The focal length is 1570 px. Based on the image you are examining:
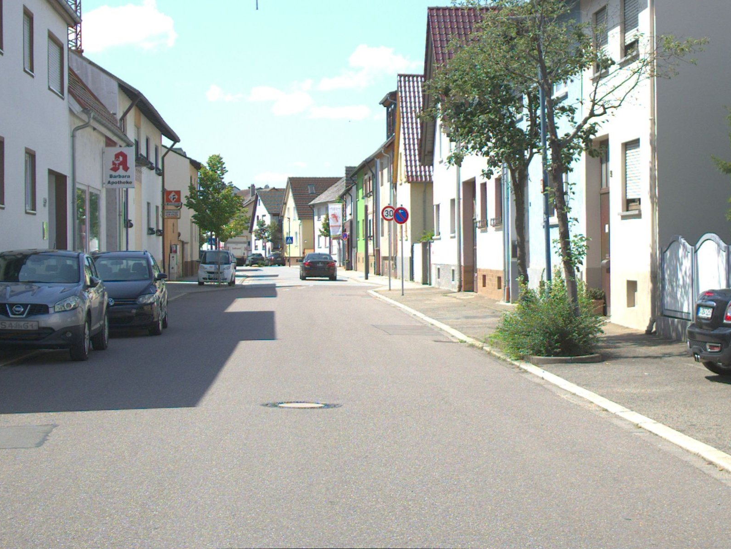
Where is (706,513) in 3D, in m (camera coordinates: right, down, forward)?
(1.99, 1.38, 9.18)

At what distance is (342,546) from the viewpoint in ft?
26.1

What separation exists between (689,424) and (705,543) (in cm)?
544

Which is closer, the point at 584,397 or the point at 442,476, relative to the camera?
the point at 442,476

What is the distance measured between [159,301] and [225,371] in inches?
368

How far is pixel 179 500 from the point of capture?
30.6ft

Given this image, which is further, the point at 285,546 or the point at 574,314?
the point at 574,314

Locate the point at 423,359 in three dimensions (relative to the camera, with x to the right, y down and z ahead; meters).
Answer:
(0.82, 1.19, 22.02)

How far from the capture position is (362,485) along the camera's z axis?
10000 mm

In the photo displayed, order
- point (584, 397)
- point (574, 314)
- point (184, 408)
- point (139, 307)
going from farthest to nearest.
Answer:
point (139, 307)
point (574, 314)
point (584, 397)
point (184, 408)

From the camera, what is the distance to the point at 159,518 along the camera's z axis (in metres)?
8.75

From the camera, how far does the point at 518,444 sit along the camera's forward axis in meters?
12.3

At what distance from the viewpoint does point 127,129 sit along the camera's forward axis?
4739cm

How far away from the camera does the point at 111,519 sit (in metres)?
8.72

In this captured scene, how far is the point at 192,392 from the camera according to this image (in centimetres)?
1656

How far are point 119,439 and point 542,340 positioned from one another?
9.80 metres

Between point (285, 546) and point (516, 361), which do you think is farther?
point (516, 361)

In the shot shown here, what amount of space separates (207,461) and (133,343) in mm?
15246

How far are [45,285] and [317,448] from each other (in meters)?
11.4

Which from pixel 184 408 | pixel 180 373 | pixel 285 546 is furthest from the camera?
pixel 180 373

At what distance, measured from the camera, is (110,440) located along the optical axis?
1238 centimetres

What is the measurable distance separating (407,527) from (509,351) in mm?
14938

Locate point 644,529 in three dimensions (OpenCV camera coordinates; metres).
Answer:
(1.53, 1.39, 8.63)
